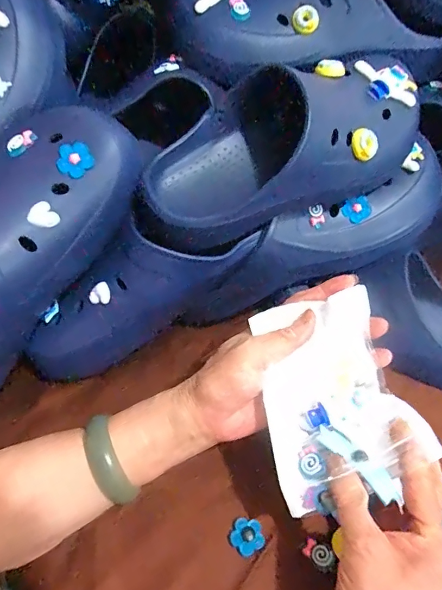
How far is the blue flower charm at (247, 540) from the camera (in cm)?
32.8
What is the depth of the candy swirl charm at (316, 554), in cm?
32.3
